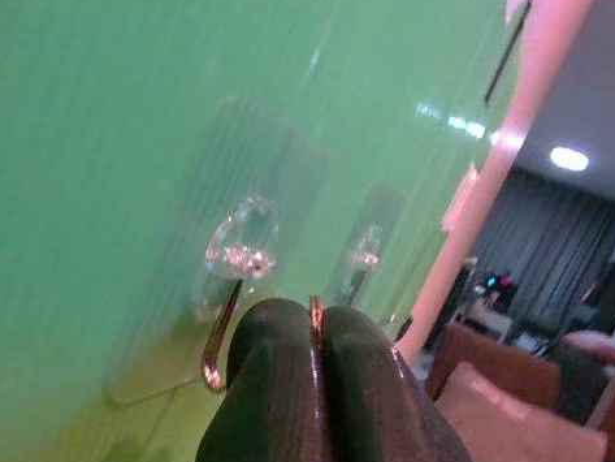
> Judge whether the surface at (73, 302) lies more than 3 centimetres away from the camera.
Yes
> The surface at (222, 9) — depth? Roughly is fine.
About 8 centimetres
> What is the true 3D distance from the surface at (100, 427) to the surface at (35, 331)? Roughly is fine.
About 3 centimetres
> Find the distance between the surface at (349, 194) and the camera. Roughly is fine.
About 16 centimetres
